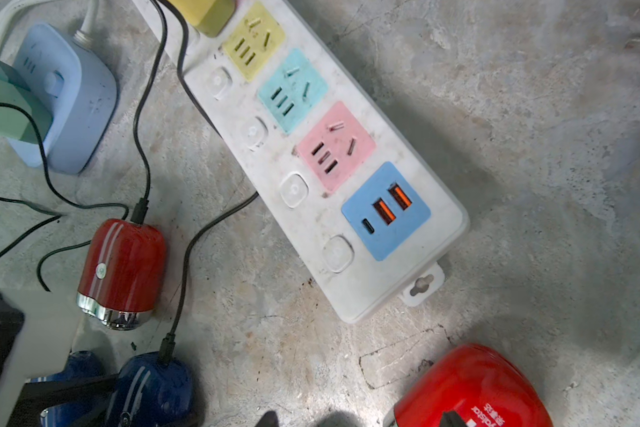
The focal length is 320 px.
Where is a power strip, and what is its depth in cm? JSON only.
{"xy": [366, 211], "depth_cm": 15.7}
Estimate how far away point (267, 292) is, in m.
0.21
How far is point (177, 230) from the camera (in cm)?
23.3
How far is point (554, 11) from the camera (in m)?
0.16
